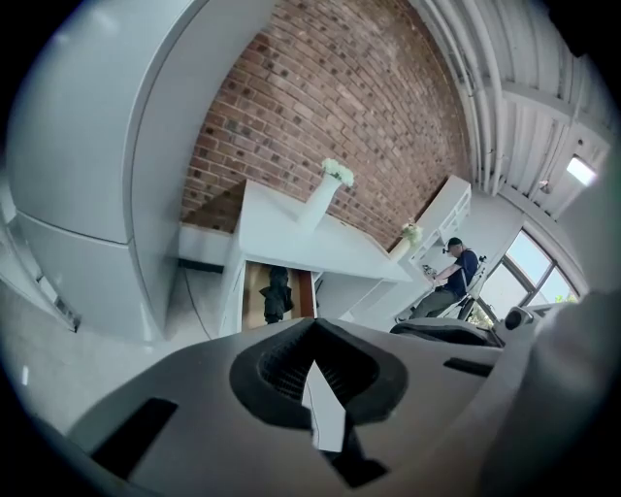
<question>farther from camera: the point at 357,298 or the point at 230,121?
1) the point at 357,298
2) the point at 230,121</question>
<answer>1</answer>
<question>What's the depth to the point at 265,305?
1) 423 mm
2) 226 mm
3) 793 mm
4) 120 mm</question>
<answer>1</answer>
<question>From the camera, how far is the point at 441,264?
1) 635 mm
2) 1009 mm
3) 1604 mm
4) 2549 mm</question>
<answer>3</answer>
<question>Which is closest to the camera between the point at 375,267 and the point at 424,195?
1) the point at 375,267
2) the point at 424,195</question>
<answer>1</answer>
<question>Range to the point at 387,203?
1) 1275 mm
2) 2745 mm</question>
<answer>1</answer>
